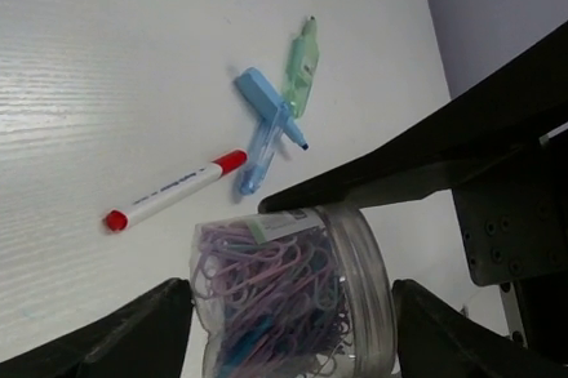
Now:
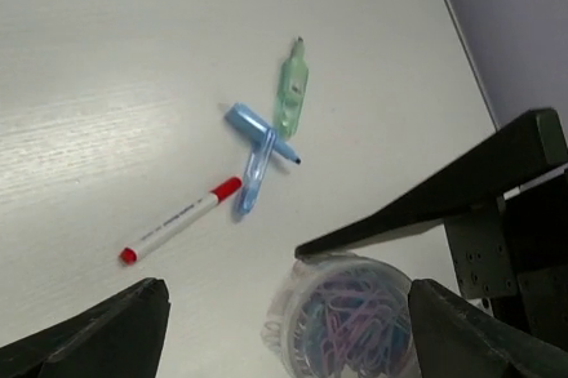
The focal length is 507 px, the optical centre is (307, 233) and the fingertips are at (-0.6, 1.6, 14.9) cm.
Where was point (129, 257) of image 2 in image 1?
[119, 222]
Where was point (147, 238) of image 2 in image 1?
[141, 203]
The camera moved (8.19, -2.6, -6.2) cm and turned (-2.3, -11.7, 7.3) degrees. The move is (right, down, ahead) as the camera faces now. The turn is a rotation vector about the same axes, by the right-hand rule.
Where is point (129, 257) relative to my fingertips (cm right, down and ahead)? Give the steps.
In image 1: (119, 222)
Lens distortion: small
With the camera's turn undone = (119, 222) rotated by (2.3, 11.7, -7.3) degrees = (228, 219)
Parallax in x = 228 - 129 = 99 px
Pixels from centre = 228 - 307 = -79 px
Depth = (focal length * move right - pixels from centre * move ahead) / parallax = (507 * 8.19 - (-79) * (-6.2)) / 99 = (4152.33 - 489.8) / 99 = 3662.53 / 99 = 37.0 cm
Right of the camera = (x - centre x) * depth / focal length = (129 - 307) * 37.0 / 507 = -13.0 cm
Down from the camera = (y - centre y) * depth / focal length = (257 - 233) * 37.0 / 507 = 1.8 cm
Offset = (right, down, depth) - fingertips = (-13.0, 1.8, 37.0) - (-0.6, 1.6, 14.9) = (-12.4, 0.2, 22.1) cm
Between the fingers? no
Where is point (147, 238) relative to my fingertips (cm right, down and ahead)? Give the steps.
In image 1: (141, 203)
Lens distortion: small
With the camera's turn undone = (141, 203) rotated by (2.3, 11.7, -7.3) degrees = (246, 198)
Parallax in x = 246 - 147 = 99 px
Pixels from centre = 246 - 307 = -61 px
Depth = (focal length * move right - pixels from centre * move ahead) / parallax = (507 * 8.19 - (-61) * (-6.2)) / 99 = (4152.33 - 378.2) / 99 = 3774.13 / 99 = 38.1 cm
Right of the camera = (x - centre x) * depth / focal length = (147 - 307) * 38.1 / 507 = -12.0 cm
Down from the camera = (y - centre y) * depth / focal length = (238 - 233) * 38.1 / 507 = 0.4 cm
Offset = (right, down, depth) - fingertips = (-12.0, 0.4, 38.1) - (-0.6, 1.6, 14.9) = (-11.4, -1.2, 23.2) cm
Between the fingers? no
